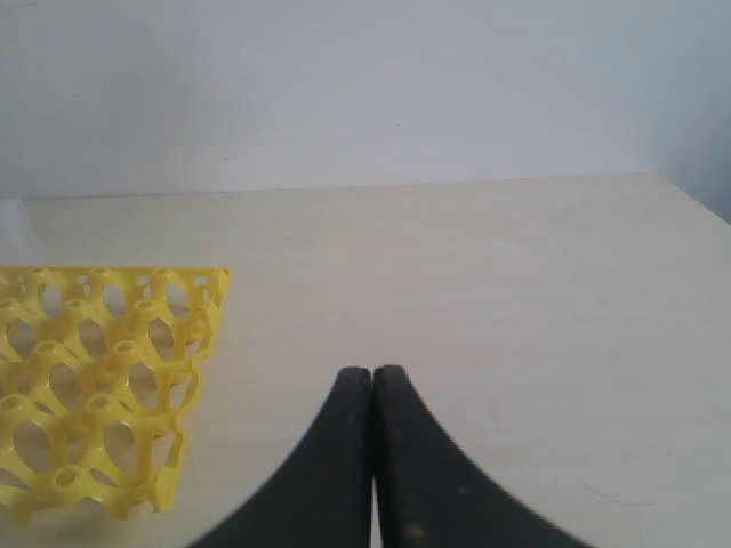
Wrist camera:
- the move, not forward, that aims the claw at the yellow tray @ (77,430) in centimetres?
- 16.6 centimeters to the left / 14.0 centimeters down
- Tell me the along-axis distance from the gripper's tips to the yellow tray. (Unit: centimetres)
- 17.4 centimeters
